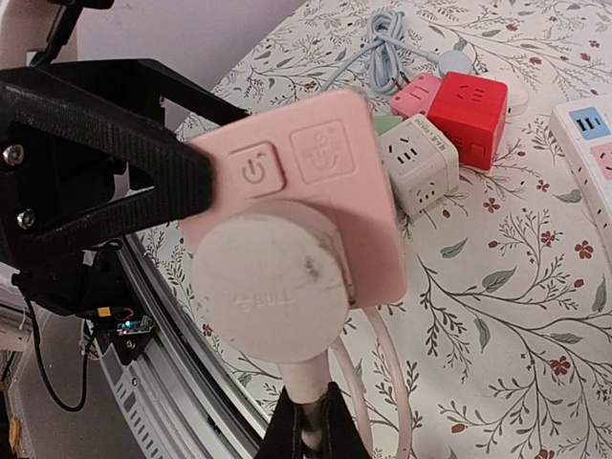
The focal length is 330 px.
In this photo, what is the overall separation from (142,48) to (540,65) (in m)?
0.573

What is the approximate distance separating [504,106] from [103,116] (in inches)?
11.07

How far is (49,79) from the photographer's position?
67 mm

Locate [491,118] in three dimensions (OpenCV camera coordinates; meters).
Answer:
(0.146, -0.087, 0.220)

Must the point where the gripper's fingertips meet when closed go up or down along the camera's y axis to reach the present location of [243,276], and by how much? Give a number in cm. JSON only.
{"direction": "up", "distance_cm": 4.3}

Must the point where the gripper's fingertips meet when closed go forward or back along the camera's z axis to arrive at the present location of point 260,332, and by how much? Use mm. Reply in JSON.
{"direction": "back", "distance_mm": 27}

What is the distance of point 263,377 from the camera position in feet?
0.900

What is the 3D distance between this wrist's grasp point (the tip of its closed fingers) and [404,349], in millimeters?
168

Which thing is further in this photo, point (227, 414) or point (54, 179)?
point (227, 414)

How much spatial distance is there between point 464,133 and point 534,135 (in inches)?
3.75

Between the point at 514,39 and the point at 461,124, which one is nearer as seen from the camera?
the point at 461,124

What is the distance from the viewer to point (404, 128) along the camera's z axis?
0.251 m

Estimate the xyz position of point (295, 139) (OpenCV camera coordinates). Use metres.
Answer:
(-0.003, -0.021, 0.074)

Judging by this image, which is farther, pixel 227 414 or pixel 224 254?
pixel 227 414

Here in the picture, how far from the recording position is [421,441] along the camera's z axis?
0.201 metres

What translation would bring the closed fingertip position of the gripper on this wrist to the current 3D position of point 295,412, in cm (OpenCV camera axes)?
(-0.4, -0.6, -1.9)

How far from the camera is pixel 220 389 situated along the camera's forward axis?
286 millimetres

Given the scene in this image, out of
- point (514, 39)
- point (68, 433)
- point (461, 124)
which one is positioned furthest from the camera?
point (68, 433)

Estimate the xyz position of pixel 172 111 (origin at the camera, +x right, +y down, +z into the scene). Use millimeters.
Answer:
(-238, -206, 518)

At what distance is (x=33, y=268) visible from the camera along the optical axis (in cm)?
8.1

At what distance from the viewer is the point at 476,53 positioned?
0.322 m

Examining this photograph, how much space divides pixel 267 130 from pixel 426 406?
9.15 inches

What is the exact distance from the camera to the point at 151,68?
128 millimetres

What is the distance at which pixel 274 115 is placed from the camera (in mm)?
73

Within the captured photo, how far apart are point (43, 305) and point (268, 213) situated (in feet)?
1.229

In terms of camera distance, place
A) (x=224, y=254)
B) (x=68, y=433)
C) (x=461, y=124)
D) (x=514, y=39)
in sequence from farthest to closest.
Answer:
(x=68, y=433) → (x=514, y=39) → (x=461, y=124) → (x=224, y=254)

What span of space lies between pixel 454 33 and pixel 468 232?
0.283 m
